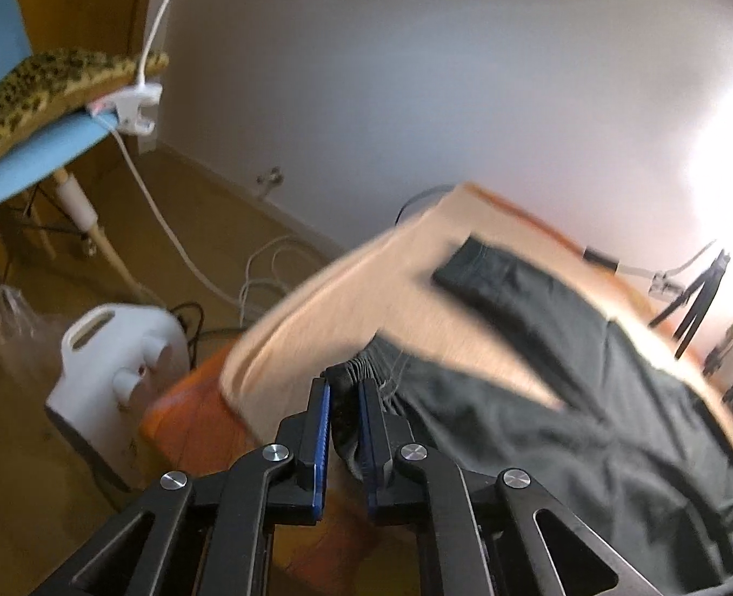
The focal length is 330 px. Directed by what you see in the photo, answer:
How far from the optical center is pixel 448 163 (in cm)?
59.7

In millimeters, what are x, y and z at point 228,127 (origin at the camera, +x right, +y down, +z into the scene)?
(-403, -509, 831)

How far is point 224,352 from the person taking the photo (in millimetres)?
183

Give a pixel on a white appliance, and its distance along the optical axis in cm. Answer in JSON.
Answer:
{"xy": [118, 370], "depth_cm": 25.4}

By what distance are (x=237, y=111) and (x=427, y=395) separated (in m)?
0.932

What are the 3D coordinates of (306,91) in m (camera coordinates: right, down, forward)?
(-0.134, -0.489, 0.663)

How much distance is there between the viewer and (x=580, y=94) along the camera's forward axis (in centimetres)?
39.7

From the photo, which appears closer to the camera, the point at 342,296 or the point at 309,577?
the point at 309,577

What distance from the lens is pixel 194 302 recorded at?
0.623 metres

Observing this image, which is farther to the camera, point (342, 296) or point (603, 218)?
point (603, 218)

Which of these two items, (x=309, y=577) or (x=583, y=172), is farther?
(x=583, y=172)

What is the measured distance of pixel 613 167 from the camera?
1.386 ft

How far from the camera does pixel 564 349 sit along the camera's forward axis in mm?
259

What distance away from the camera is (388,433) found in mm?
86

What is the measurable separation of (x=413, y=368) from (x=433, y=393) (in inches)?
0.87

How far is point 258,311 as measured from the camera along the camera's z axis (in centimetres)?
65.4

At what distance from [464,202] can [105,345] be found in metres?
0.502

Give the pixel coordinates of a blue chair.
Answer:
(1,184)

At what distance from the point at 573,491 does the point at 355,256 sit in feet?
0.815
